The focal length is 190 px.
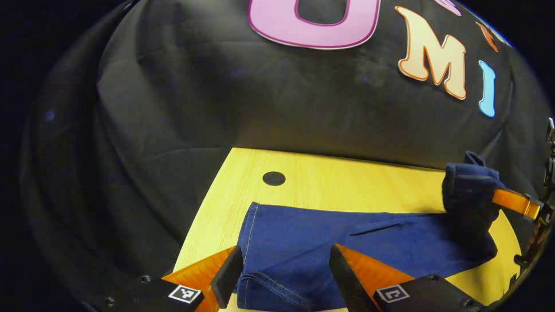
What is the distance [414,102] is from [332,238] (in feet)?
1.490

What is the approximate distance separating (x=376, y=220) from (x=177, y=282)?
1.242 ft

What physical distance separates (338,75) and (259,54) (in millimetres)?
192

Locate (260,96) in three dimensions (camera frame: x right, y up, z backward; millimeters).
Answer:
(-43, 172, -442)

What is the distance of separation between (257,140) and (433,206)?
0.565 meters

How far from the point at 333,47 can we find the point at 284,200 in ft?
1.340

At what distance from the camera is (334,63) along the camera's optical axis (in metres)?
0.362

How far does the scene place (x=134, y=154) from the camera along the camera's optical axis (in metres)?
0.531

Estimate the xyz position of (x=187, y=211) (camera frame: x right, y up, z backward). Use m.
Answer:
(-0.374, -0.248, -0.656)

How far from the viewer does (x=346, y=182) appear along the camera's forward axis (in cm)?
44.3

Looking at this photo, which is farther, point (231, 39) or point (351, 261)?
point (231, 39)

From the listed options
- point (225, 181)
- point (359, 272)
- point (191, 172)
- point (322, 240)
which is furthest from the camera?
point (191, 172)

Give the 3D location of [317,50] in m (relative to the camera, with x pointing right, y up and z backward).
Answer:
(0.084, 0.276, -0.348)

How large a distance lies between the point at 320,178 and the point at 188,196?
0.505 metres

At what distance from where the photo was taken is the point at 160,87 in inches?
16.31

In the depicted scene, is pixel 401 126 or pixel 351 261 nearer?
pixel 351 261

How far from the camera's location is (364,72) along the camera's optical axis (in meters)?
0.364

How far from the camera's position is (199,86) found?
425mm

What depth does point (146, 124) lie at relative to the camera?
492mm

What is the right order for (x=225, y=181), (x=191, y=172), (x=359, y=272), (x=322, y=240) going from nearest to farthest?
(x=359, y=272), (x=322, y=240), (x=225, y=181), (x=191, y=172)

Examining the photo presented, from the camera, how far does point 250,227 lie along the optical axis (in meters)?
0.307

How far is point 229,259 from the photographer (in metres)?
0.110

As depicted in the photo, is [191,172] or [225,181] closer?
[225,181]
